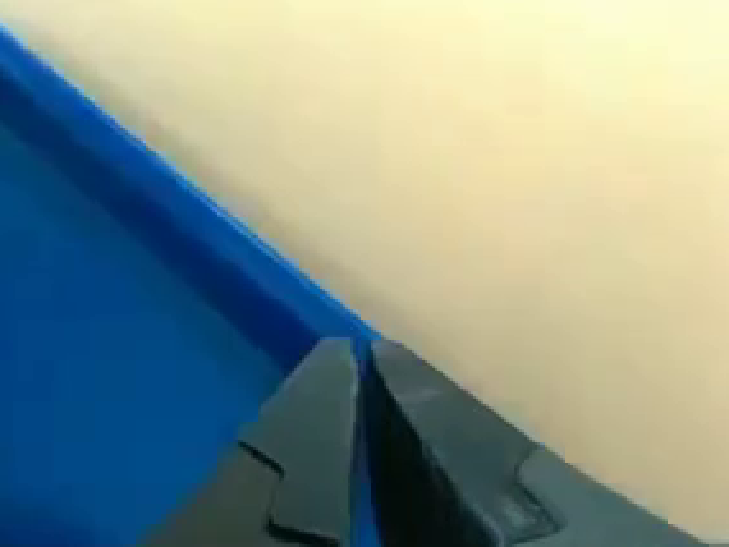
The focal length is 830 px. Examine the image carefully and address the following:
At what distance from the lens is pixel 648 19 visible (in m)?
0.210

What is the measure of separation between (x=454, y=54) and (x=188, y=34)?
0.256 feet

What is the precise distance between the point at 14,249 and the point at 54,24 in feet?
0.241

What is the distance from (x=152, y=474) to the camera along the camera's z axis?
20.8cm

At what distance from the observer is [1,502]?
8.39 inches

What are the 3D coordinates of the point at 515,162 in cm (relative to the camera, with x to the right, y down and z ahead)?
(3.7, -2.8, 20.8)

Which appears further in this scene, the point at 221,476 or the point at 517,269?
the point at 517,269

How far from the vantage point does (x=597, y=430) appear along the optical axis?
0.190 m

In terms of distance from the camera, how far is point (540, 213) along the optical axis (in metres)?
0.204

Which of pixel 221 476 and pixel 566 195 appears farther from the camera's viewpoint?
pixel 566 195

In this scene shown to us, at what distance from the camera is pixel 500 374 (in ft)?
0.647

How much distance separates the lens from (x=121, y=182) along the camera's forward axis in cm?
21.4

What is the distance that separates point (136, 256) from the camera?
0.723ft

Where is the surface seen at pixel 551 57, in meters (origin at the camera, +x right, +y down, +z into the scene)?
(0.047, -0.055, 0.213)

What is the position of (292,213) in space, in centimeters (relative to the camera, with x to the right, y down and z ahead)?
(-1.9, -1.6, 21.7)

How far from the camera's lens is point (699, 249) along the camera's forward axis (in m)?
0.195

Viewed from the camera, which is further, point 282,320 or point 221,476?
point 282,320

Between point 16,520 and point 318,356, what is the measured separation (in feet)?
0.495

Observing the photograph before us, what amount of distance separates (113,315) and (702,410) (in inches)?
5.71

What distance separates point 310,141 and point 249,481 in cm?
16.2

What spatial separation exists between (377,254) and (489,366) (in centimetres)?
3.9
